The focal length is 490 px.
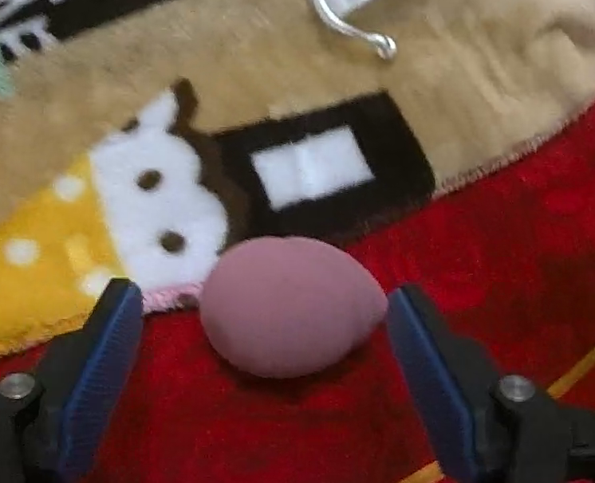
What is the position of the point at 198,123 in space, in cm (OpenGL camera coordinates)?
(-3.2, 3.8, -15.2)

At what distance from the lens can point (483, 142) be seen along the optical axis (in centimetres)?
18.2

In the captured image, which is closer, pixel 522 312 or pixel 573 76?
pixel 522 312

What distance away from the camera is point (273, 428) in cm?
13.9

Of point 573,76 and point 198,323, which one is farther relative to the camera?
point 573,76

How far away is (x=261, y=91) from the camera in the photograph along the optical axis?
0.160m

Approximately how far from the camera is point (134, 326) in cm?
11.3

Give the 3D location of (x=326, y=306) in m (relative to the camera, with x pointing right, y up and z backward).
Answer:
(0.008, -0.017, -0.127)

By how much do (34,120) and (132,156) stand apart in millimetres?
35

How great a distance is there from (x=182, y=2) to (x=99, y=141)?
0.188 feet

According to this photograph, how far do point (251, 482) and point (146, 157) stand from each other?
10.5 cm

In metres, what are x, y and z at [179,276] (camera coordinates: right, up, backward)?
(-0.034, -0.011, -0.141)

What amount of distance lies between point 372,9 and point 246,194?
0.093 m

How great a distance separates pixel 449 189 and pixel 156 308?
0.361 ft

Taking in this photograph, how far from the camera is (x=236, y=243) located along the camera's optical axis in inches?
5.83

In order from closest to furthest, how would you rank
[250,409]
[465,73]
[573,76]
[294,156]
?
1. [250,409]
2. [294,156]
3. [465,73]
4. [573,76]

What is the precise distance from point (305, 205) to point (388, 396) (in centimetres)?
6.8

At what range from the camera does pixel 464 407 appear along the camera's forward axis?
0.079 metres

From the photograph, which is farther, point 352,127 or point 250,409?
point 352,127

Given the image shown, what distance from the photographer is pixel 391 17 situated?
181 mm

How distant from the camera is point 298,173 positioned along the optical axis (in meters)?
0.158

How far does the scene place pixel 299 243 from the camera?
0.133 metres

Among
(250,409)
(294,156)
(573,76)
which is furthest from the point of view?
(573,76)
